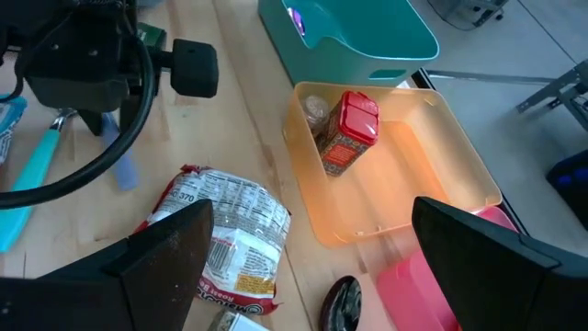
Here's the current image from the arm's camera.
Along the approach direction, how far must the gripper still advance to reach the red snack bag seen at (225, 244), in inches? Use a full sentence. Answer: Projected onto the approach axis, the distance from the fingertips to the red snack bag seen at (225, 244) comes to 4.5 in.
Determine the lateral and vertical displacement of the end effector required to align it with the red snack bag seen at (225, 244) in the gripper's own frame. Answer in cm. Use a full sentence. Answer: The sideways and vertical offset from the gripper's axis to the red snack bag seen at (225, 244) is 6.7 cm left and 9.5 cm down.
